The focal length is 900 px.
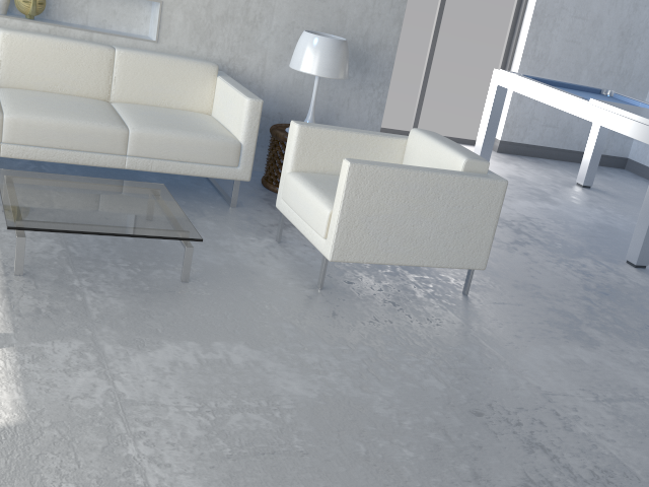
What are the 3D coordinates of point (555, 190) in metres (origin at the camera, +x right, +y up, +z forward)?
(1.86, 0.43, 7.15)

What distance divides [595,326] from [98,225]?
90.1 inches

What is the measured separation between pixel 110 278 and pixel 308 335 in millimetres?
831

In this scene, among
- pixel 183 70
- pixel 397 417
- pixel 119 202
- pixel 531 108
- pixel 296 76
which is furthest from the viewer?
pixel 531 108

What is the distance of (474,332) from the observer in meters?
3.81

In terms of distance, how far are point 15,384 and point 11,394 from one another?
0.06 m

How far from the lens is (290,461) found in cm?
257

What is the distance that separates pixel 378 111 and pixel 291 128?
5.55ft

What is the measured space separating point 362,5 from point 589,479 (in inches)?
145

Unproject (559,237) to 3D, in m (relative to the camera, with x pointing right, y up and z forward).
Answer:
(1.51, 0.04, 5.68)

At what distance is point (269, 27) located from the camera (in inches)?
216

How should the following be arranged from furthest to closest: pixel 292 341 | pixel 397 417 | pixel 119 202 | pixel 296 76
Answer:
pixel 296 76 > pixel 119 202 > pixel 292 341 > pixel 397 417

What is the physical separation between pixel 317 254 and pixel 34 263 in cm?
135

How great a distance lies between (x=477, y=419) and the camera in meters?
3.03

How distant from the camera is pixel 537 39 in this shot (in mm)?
8045

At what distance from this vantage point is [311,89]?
18.8 ft

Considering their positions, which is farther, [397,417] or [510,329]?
[510,329]

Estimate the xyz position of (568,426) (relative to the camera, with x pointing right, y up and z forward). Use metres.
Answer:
(0.86, -0.65, 3.10)

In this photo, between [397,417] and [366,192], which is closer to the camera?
[397,417]

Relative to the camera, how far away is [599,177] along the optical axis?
26.8 feet

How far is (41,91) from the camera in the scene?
4918 millimetres

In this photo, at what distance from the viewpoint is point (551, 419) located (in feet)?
10.3

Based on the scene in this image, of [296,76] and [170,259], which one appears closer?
[170,259]
